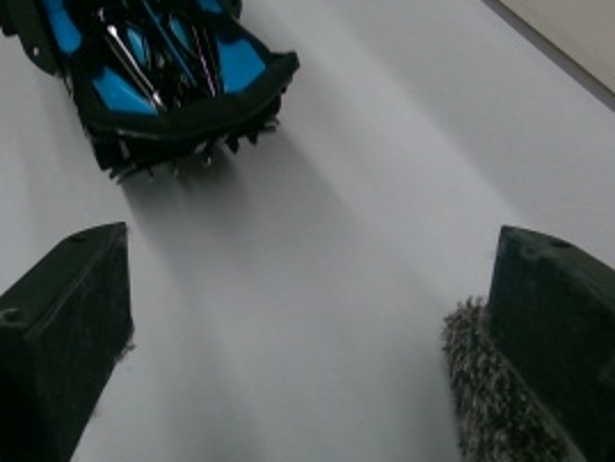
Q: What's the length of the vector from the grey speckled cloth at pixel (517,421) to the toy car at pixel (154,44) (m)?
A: ~0.147 m.
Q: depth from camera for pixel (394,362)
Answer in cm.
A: ~15.8 cm.
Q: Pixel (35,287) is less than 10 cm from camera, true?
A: Yep.
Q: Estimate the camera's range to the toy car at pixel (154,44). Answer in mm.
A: ~158 mm.
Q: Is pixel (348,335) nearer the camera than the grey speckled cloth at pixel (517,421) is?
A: Nope.
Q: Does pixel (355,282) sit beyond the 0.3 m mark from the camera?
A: Nope.
